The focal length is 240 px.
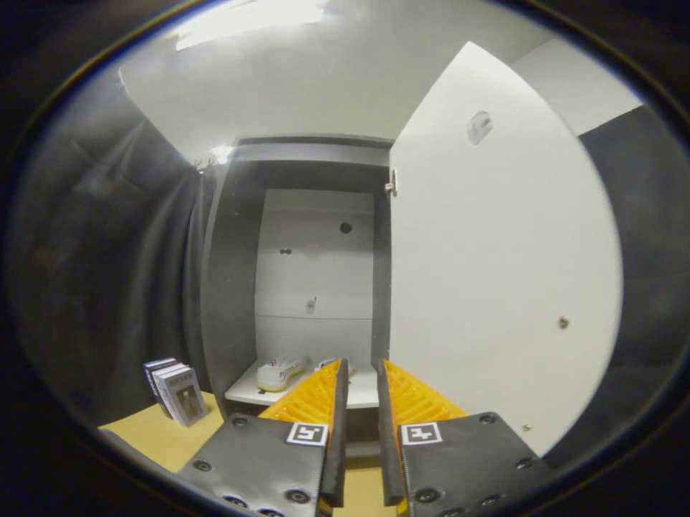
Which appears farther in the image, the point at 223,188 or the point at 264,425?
the point at 223,188

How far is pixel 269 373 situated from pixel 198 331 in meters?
0.625

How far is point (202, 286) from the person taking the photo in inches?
13.80

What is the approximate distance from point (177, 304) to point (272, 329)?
0.543 m

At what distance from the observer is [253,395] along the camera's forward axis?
360 millimetres

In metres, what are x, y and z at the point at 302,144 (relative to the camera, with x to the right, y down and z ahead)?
(-0.098, -0.283, 0.452)

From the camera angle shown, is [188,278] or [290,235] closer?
[290,235]

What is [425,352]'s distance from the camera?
0.276 m

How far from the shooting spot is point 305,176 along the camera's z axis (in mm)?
566

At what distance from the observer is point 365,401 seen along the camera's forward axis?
1.245 feet

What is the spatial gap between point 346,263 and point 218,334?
0.426 meters

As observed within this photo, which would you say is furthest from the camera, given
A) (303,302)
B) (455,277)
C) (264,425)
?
(303,302)

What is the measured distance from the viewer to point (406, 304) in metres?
0.353

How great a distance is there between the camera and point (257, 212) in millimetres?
633

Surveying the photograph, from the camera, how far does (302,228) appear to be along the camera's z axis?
700 mm

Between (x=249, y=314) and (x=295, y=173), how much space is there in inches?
17.04

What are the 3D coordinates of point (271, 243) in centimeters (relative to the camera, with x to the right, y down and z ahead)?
(-22.0, -5.1, 67.9)

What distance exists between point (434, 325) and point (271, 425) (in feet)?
0.799

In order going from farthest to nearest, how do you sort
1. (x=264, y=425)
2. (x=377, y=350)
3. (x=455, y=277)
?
(x=377, y=350), (x=455, y=277), (x=264, y=425)

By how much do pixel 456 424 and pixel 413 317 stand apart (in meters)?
0.274

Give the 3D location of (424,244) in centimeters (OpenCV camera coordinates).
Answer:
(10.7, -2.3, 30.7)

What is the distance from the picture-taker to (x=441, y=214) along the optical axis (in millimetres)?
261

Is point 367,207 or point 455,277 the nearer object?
point 455,277
